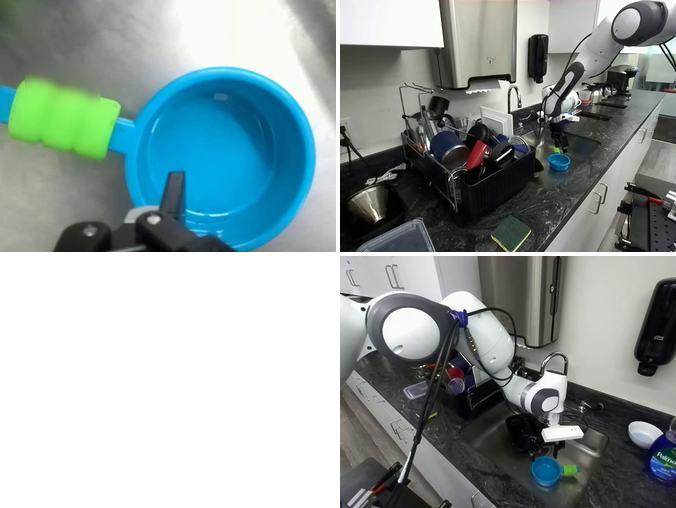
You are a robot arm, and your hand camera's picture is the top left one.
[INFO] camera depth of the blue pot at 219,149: 24.7 cm
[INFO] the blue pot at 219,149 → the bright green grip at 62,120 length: 10.2 cm
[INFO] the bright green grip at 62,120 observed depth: 18.9 cm
